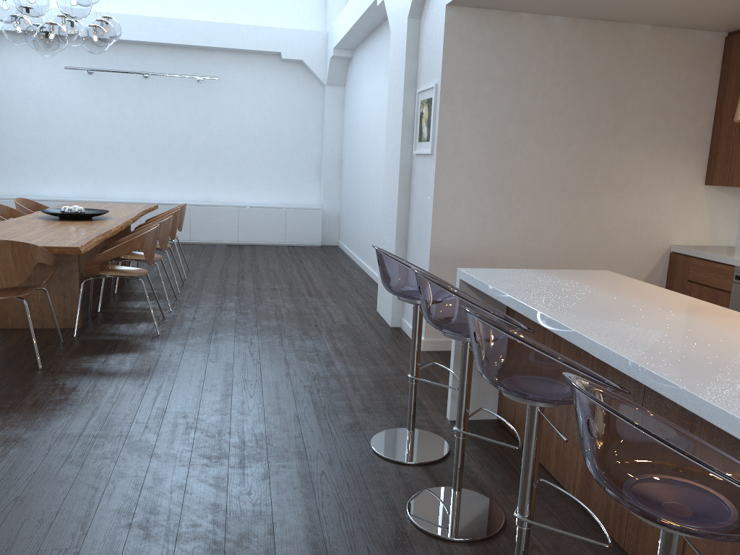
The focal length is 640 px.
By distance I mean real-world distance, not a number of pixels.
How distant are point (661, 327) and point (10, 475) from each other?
2742 millimetres

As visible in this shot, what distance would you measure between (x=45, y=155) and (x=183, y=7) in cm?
310

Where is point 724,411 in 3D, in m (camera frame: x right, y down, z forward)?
(0.86, 0.32, 1.55)

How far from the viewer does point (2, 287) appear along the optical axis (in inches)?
158

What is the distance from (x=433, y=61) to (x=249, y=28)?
19.5ft

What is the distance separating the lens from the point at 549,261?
4.97 m

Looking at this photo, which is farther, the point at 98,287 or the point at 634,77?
the point at 98,287

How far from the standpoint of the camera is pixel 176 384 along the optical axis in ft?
12.9

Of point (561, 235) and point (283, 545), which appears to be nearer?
point (283, 545)

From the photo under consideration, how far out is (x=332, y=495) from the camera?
273 centimetres

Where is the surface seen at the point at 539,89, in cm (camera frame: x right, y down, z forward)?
(124, -138, 470)

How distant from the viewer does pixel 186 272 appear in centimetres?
764

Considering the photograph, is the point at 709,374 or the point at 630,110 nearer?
the point at 709,374

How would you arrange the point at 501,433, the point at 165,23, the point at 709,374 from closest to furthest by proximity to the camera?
the point at 709,374 → the point at 501,433 → the point at 165,23

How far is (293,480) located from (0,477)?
4.11 feet

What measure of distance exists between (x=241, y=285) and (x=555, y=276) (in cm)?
438

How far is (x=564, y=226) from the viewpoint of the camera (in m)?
4.94

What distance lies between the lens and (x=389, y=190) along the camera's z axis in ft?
18.6

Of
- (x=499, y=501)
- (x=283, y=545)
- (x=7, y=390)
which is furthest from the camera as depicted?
(x=7, y=390)

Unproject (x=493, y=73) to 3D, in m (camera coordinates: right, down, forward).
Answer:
(0.89, -1.47, 4.62)

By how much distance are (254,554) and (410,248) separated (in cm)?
336

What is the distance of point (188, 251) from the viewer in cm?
919

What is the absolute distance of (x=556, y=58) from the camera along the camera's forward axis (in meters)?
4.69
